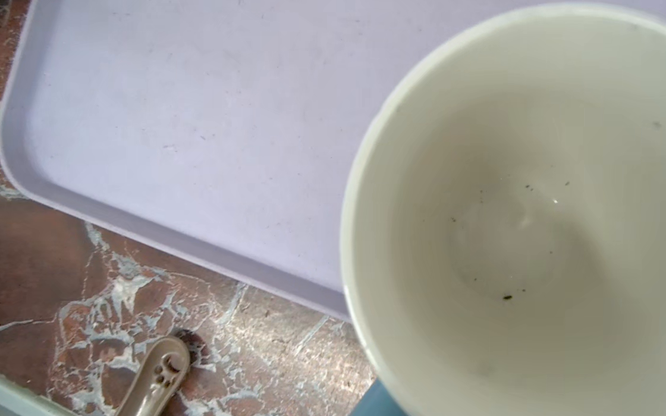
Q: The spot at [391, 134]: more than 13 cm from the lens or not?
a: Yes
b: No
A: b
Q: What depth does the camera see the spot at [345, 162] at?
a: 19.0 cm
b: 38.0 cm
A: a
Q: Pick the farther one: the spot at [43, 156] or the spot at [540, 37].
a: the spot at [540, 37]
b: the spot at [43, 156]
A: b
